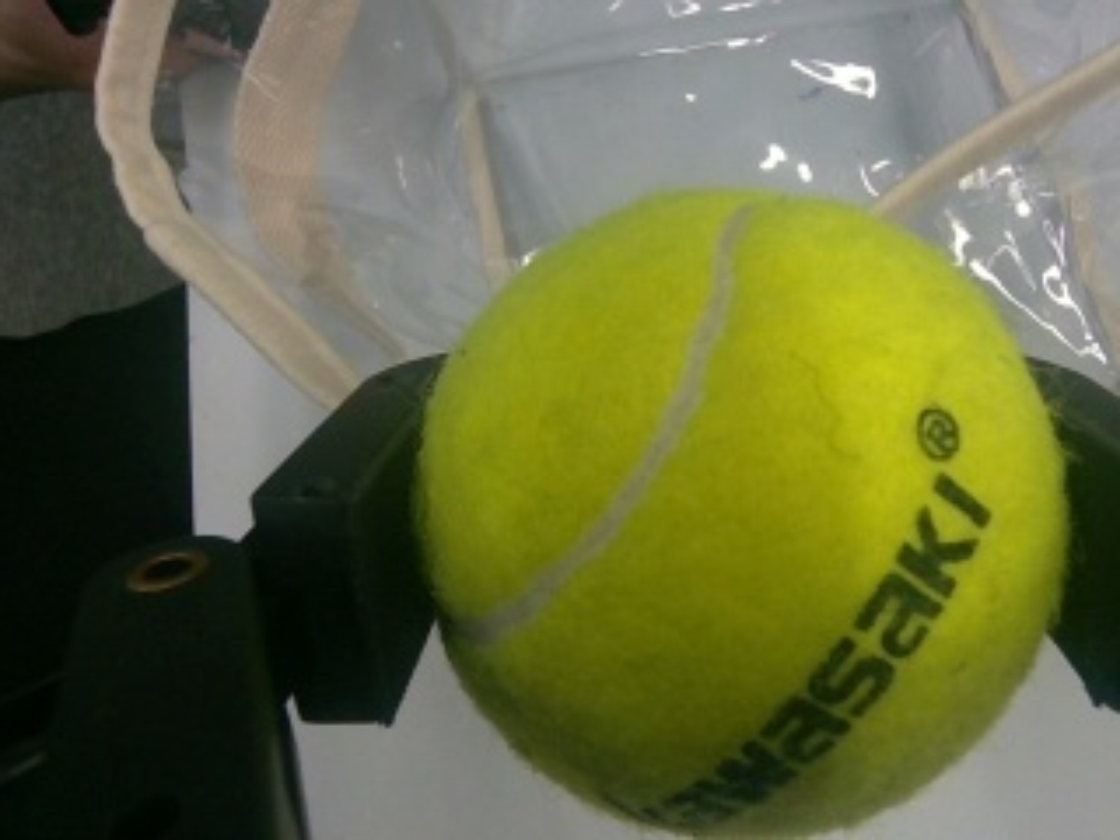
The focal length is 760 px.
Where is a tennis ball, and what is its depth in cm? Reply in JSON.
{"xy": [743, 509], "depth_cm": 6.2}
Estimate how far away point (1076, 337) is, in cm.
31.1
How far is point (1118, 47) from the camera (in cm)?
12.4
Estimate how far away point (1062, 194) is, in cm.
32.6
